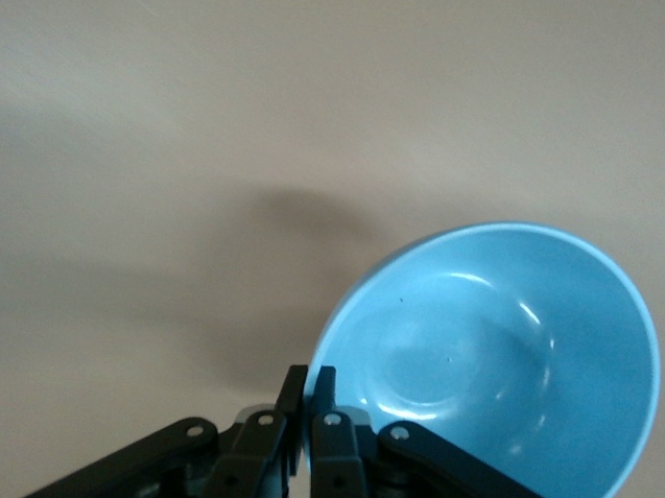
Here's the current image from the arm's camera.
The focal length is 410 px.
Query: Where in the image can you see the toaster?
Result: Can't see any toaster
Query: In terms of distance to the camera, which is greater: the spot at [513, 244] or the spot at [431, 156]?
Result: The spot at [431, 156]
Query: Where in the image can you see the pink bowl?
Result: No pink bowl in this image
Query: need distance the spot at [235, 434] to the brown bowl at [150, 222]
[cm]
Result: Not visible
